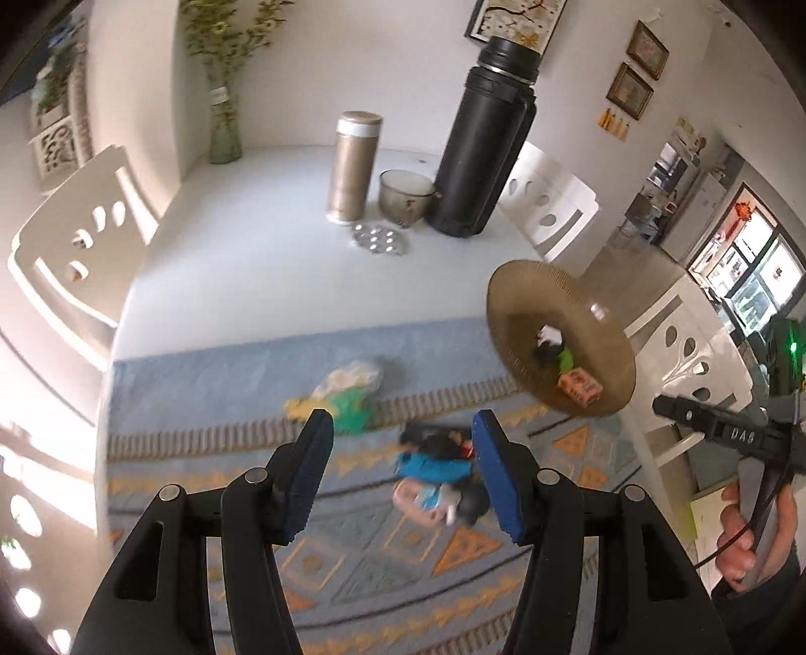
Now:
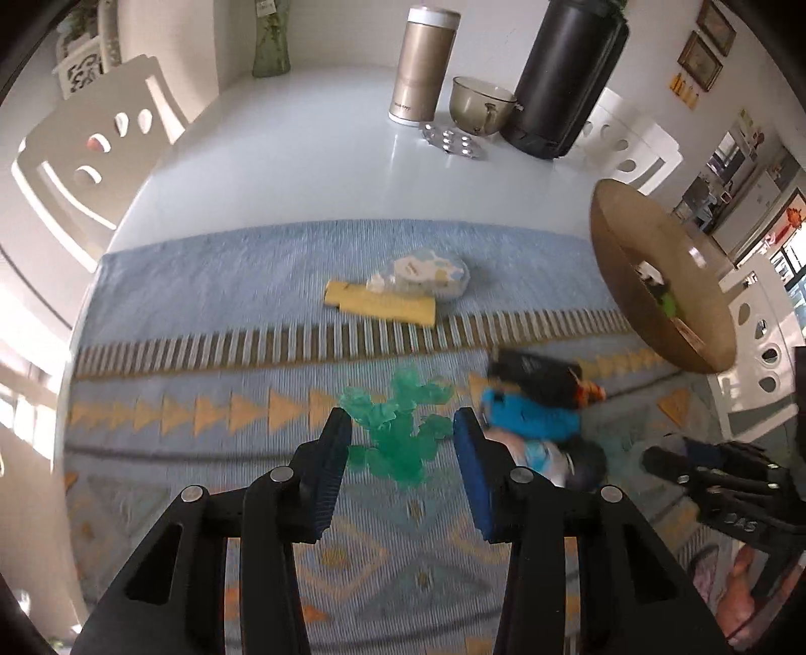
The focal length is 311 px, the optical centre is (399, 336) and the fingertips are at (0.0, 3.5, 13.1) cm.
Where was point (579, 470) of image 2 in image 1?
[465, 502]
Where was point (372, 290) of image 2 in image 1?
[316, 399]
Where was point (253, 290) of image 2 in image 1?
[237, 393]
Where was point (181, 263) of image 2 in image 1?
[181, 371]
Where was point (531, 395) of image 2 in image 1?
[429, 453]
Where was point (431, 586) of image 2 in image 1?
[376, 580]
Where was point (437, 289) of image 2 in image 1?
[358, 391]
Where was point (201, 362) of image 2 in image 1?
[211, 446]
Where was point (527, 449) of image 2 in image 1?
[424, 492]
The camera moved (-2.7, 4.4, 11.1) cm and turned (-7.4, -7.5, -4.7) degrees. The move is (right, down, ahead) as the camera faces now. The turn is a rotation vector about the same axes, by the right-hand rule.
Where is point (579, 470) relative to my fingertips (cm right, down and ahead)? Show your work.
In image 1: (465, 502)
Lens distortion: too large to triangulate
Depth by eye ~ 15.7 cm
Right of the camera ~ 11.2 cm
Down from the camera ~ 8.3 cm
From the fingertips = (right, down, depth) - fingertips = (11.2, 8.3, 15.7) - (0.0, 3.5, 13.1) = (11.2, 4.8, 2.6) cm
Would closing now pinch that exact spot? no
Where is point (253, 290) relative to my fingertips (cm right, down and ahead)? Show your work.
In image 1: (237, 393)
Lens distortion: too large to triangulate
Depth by eye ~ 21.1 cm
Right of the camera ~ -10.9 cm
Down from the camera ~ -3.4 cm
From the fingertips = (right, down, depth) - fingertips = (-10.9, -3.4, 21.1) - (0.0, 3.5, 13.1) = (-10.9, -6.9, 8.0) cm
Would closing now pinch that exact spot? no
